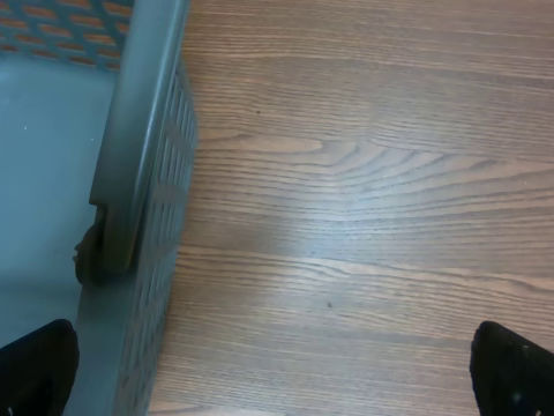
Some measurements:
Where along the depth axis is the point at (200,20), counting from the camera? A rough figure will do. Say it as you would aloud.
Forty centimetres

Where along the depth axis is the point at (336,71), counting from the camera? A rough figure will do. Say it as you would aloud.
Forty centimetres

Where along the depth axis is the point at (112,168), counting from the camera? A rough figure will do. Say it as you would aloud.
Fifteen centimetres

